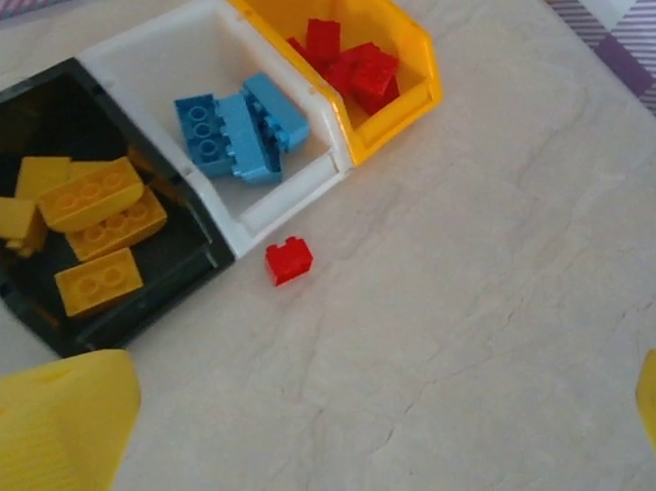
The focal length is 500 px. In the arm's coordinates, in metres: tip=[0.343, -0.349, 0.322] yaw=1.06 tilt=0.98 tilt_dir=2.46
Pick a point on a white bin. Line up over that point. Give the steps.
White bin: pixel (150, 71)
Going straight down, the gripper lands at: (283, 440)
Offset right in the image ≈ -0.131 m
Offset up in the image ≈ 0.264 m
Image right, in the arm's axes = (cos(yaw), sin(yaw)) = (cos(1.06), sin(1.06)) = (0.489, 0.872)
Image up, in the arm's axes = (-sin(yaw), cos(yaw)) = (-0.872, 0.489)
Move = offset right × image right + offset up × image up = -0.131 × (0.489, 0.872) + 0.264 × (-0.872, 0.489) = (-0.294, 0.015) m
Goal = tip + move = (0.343, -0.349) + (-0.294, 0.015) = (0.049, -0.334) m
Length of the move = √((-0.294)² + 0.015²) = 0.294 m
Already lined up (within 0.02 m)? 0.294 ≥ 0.02, so no
